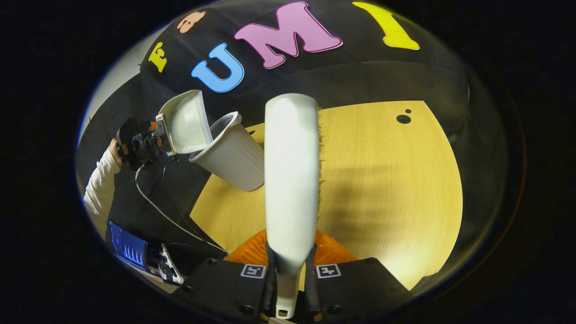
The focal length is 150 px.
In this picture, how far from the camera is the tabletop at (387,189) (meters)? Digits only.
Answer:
0.274
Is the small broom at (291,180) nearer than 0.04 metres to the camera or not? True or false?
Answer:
False
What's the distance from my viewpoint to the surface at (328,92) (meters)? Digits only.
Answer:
0.538
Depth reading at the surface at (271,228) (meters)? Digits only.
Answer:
0.090
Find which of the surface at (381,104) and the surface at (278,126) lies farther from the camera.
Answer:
surface at (381,104)
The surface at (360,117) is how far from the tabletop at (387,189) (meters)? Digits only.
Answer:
0.337
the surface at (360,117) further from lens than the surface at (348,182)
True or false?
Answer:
True
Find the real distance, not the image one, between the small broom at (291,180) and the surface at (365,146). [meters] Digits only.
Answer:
0.381
